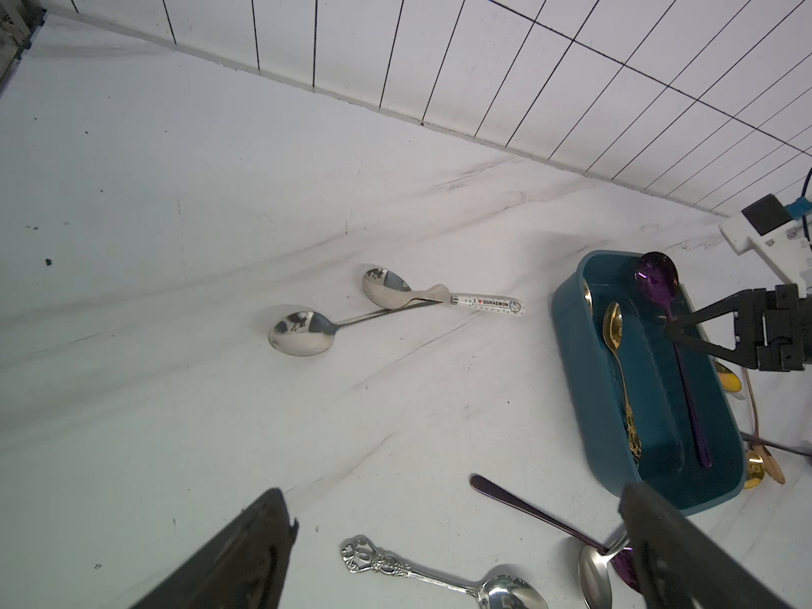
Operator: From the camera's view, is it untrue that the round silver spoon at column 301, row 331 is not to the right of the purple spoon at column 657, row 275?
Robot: no
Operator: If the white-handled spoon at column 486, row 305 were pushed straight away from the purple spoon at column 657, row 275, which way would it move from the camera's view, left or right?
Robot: left
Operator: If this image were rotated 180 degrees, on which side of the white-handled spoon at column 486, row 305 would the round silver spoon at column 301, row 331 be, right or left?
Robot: right
